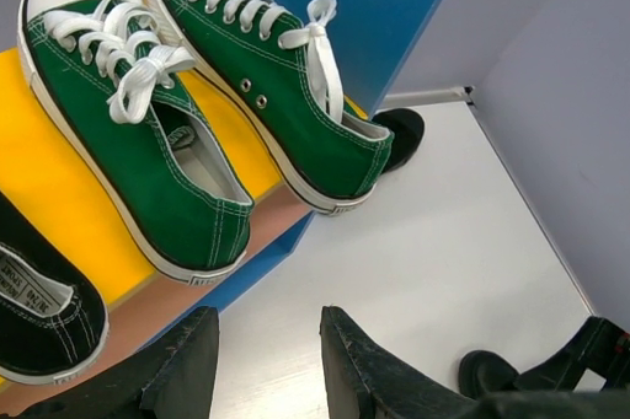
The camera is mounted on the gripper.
(1) Should a person facing the camera turn left to look at the shoe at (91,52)?
Solution: No.
(2) Should someone behind the camera, looking the same way, grab the shoe with their left or right hand if they want to reach across their body?
Solution: Right.
